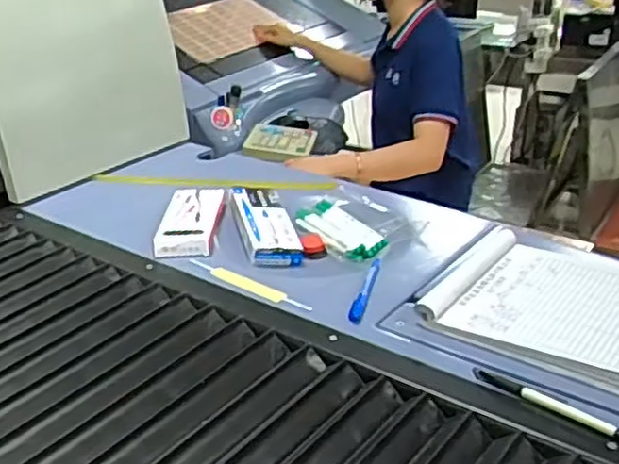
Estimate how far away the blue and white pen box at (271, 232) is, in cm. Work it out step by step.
Opposite edges: (254, 188), (279, 266)
Actual span ≈ 11.4 cm
Span in pixels = √((279 - 254)² + (266 - 188)²) = 82 px
Focal length ≈ 730 px
Distance = focal length · actual span / span in pixels = 730 · 11.4 / 82 = 101.5 cm
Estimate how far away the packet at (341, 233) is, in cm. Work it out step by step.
Opposite edges: (304, 209), (376, 256)
Actual span ≈ 11.8 cm
Span in pixels = √((376 - 304)² + (256 - 209)²) = 86 px
Distance = focal length · actual span / span in pixels = 730 · 11.8 / 86 = 100.2 cm
